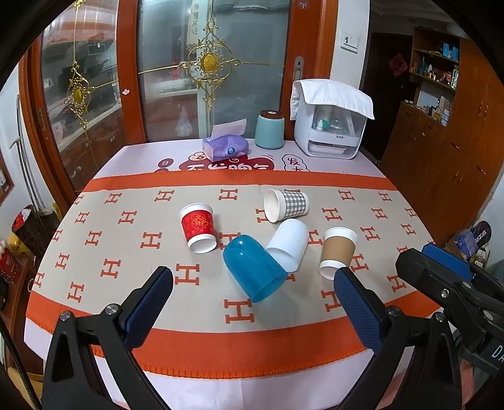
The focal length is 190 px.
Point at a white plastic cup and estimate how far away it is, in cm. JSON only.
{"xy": [290, 244], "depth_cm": 33.1}
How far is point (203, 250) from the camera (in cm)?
36.9
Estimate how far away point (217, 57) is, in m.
0.561
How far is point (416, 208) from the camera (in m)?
1.480
